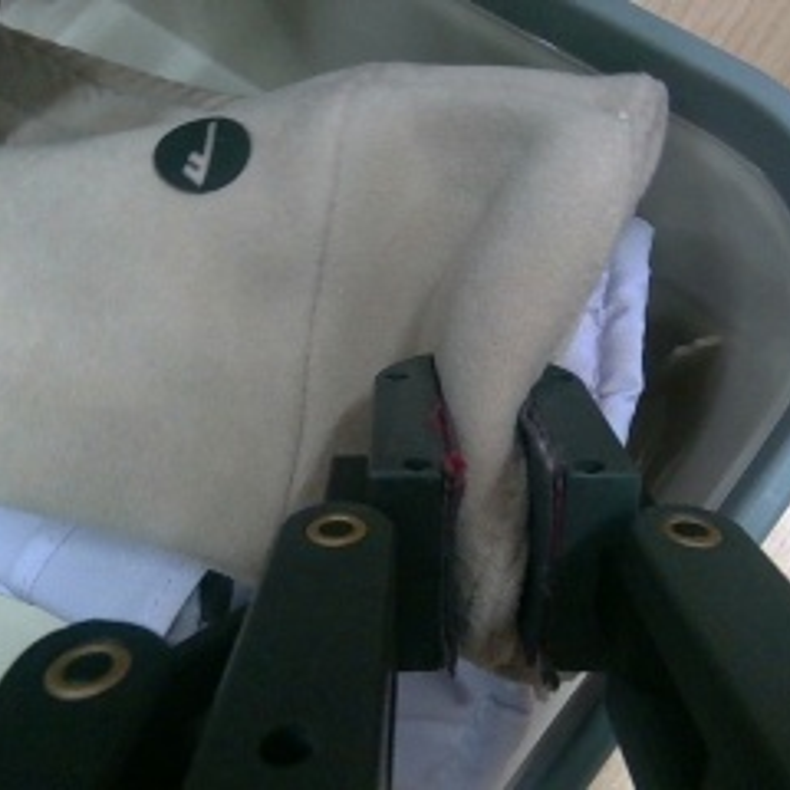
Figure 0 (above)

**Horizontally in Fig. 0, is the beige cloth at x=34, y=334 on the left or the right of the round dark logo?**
left

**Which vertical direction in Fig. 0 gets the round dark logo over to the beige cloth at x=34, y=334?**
down

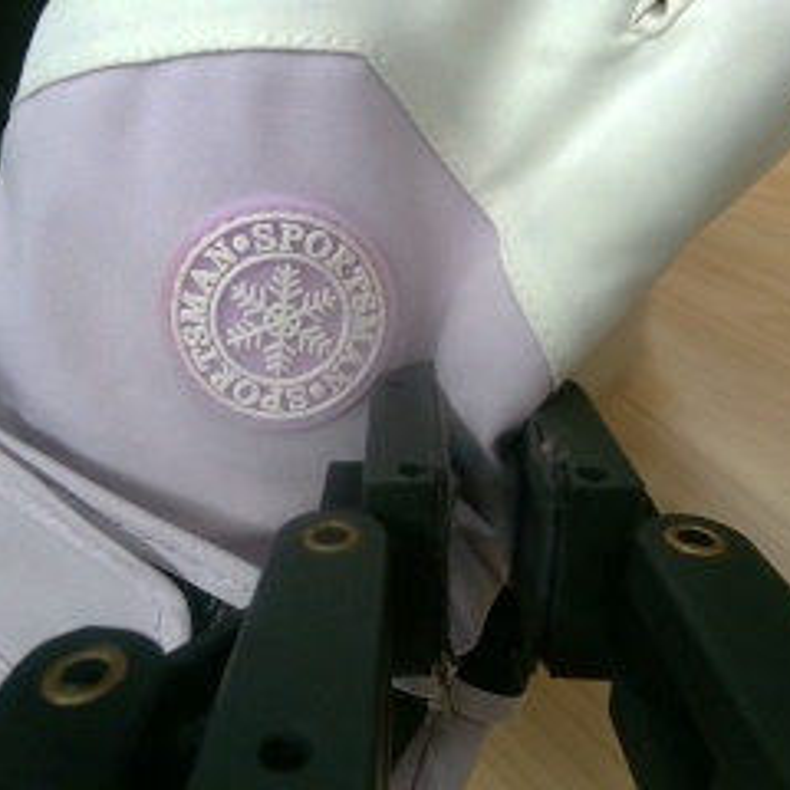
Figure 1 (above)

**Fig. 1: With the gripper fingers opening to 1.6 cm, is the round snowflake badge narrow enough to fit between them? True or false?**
false

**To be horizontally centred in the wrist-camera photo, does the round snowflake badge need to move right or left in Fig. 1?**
right

